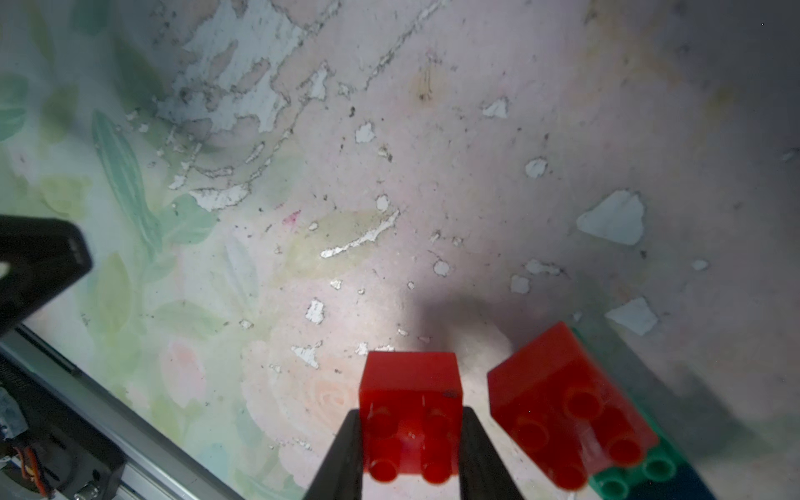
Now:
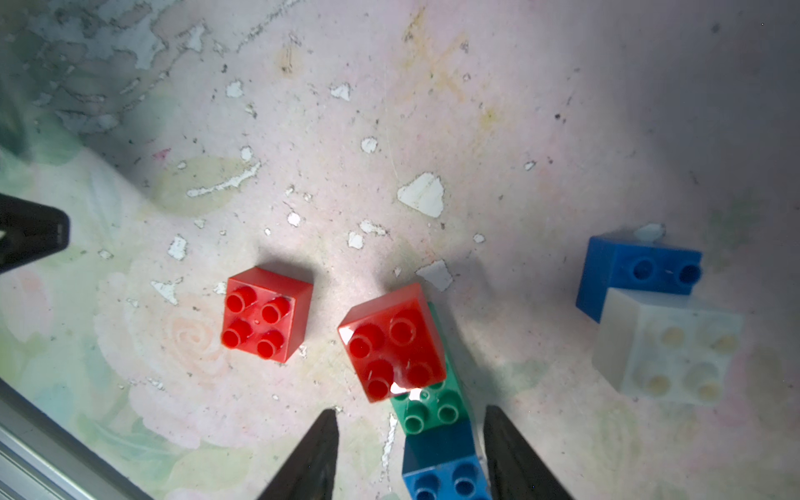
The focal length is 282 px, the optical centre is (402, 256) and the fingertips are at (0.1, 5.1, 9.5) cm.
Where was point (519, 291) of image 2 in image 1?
[765, 328]
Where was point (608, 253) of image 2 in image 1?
out of view
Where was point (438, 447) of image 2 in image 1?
out of view
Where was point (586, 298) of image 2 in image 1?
out of view
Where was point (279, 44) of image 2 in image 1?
[415, 69]
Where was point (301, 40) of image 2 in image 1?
[442, 57]
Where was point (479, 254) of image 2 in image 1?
[700, 285]
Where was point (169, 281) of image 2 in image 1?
[309, 345]
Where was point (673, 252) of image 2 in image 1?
out of view
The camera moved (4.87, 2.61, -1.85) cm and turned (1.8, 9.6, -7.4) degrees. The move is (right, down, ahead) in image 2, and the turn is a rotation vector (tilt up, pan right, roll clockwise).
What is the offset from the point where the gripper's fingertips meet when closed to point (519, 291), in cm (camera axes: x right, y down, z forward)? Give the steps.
Same point in image 1: (765, 328)
Lens distortion: small
With the camera's turn undone = (765, 328) rotated by (-1.8, -9.6, 7.4) degrees = (654, 361)
Shift in x = 654 - 519 = 135 px
Pixels from centre = 654 - 402 = 252 px
Depth = (focal length × move right - pixels from centre × move ahead) / shift = (282 × 4.87 - 252 × (-1.85)) / 135 = (1373.34 - (-466.2)) / 135 = 1839.54 / 135 = 13.6 cm
Right of the camera = (x - centre x) × depth / focal length = (519 - 402) × 13.6 / 282 = 5.6 cm
Down from the camera = (y - centre y) × depth / focal length = (291 - 256) × 13.6 / 282 = 1.7 cm
From the fingertips = (right, down, depth) - fingertips = (5.6, 1.7, 13.6) - (0.1, 5.1, 9.5) = (5.5, -3.4, 4.1) cm
If I closed now, would that point be between the fingertips? no
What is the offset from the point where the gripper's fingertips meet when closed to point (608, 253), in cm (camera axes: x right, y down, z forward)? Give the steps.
Same point in image 1: out of view, so can't triangulate
Depth ≈ 11.2 cm
Right of the camera = (x - centre x) × depth / focal length = (608 - 402) × 11.2 / 282 = 8.2 cm
Down from the camera = (y - centre y) × depth / focal length = (253 - 256) × 11.2 / 282 = -0.1 cm
From the fingertips = (right, down, depth) - fingertips = (8.2, -0.1, 11.2) - (0.1, 5.1, 9.5) = (8.1, -5.2, 1.7) cm
If I closed now, would that point be between the fingertips? no
